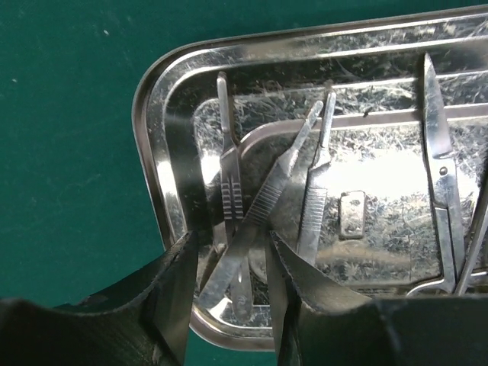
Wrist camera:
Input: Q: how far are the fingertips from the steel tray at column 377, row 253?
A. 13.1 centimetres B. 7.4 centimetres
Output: B.
